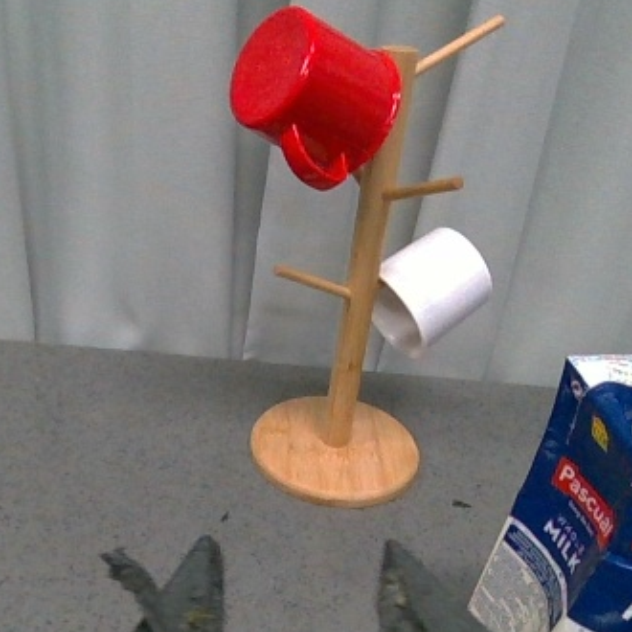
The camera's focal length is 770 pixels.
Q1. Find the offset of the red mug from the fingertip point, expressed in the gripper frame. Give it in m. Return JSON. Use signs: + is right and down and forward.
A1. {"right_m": 0.043, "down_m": -0.017, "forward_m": 0.351}

